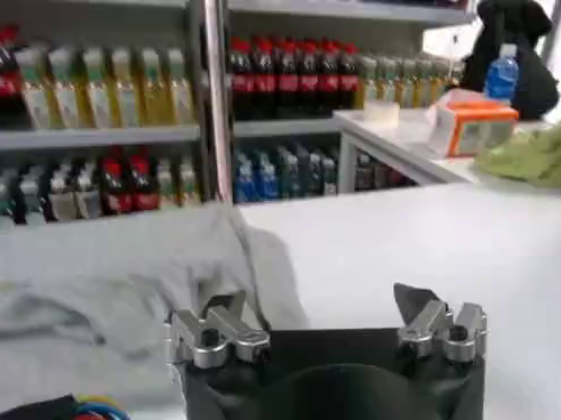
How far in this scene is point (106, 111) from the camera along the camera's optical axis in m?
1.10

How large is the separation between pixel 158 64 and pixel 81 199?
448 millimetres

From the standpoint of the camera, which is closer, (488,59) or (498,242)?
(498,242)

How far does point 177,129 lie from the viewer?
1140 mm

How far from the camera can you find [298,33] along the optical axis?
4.681ft

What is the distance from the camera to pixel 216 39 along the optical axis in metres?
0.97

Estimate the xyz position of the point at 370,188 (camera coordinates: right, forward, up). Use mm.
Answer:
(343, 1408, 79)

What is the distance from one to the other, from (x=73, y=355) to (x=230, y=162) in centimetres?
88.2

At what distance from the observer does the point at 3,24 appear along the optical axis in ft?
3.92

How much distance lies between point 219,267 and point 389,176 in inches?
45.58

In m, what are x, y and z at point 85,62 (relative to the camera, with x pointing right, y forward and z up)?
(-0.537, 1.095, 0.408)

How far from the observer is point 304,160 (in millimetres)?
1314

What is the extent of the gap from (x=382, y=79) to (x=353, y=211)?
0.95 metres

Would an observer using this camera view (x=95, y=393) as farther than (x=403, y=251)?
No

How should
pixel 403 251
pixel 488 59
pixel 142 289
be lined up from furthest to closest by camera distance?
1. pixel 488 59
2. pixel 403 251
3. pixel 142 289

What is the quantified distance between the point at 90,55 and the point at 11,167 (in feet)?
1.54

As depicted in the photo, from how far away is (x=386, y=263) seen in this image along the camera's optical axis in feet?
1.22

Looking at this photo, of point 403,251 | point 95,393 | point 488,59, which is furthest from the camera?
point 488,59

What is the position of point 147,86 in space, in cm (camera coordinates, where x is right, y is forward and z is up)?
(-37.1, 110.6, 34.9)

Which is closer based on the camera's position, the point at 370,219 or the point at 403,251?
the point at 403,251

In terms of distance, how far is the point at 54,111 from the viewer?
1066 millimetres

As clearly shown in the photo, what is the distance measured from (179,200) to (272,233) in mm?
887

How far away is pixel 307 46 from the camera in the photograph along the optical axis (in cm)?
123.2
